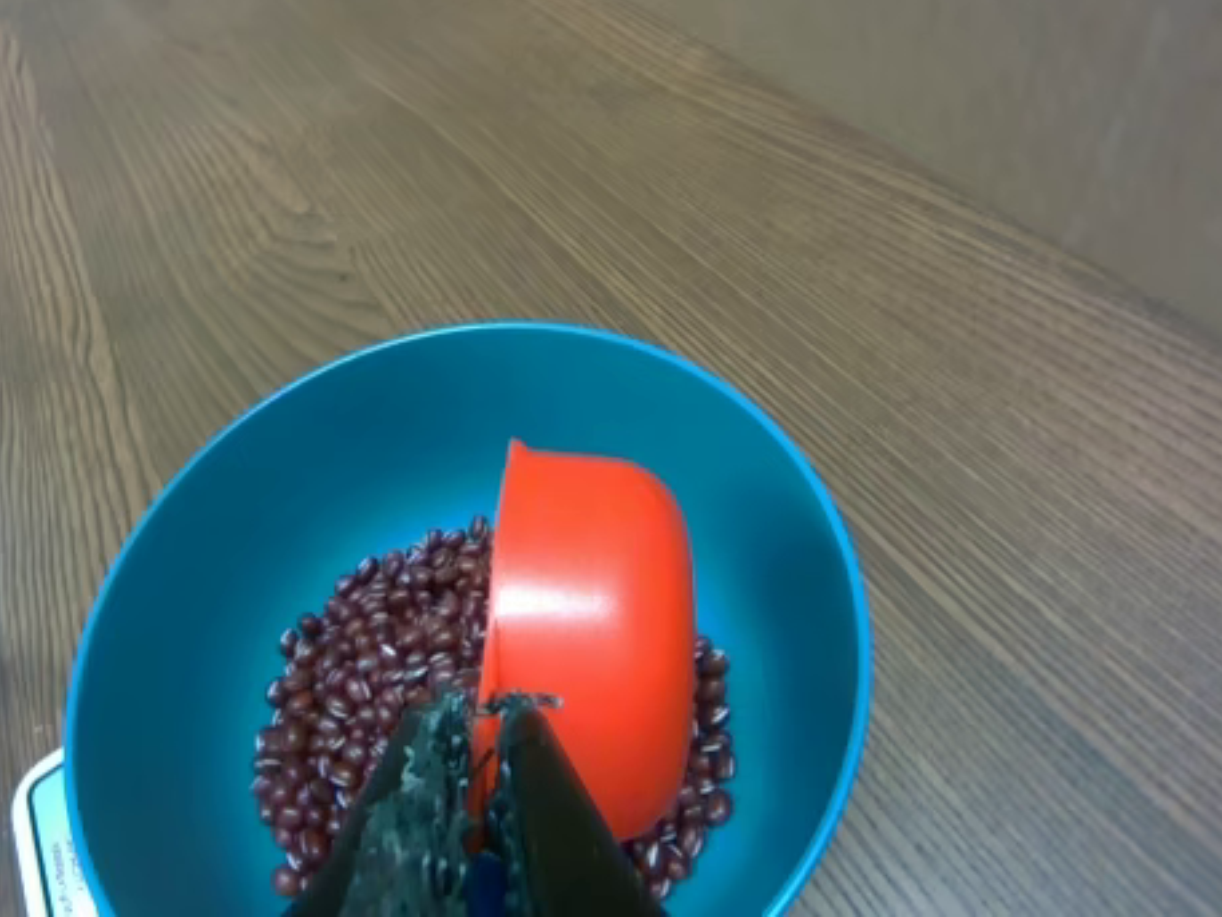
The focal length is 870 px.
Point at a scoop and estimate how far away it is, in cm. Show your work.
Location: (592, 600)
Edges: (487, 632), (689, 652)
Apparent span = √((689 − 487)² + (652 − 632)²) = 203 px
Real span ≈ 3.1 cm
Depth = focal length × real span / apparent span = 870 × 3.1 / 203 = 13.3 cm
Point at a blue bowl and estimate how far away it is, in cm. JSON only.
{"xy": [359, 461], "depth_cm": 25.0}
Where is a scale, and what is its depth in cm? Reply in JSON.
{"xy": [52, 872], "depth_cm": 24.7}
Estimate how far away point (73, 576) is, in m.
0.336
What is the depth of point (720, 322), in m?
0.364
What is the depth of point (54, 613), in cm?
32.6
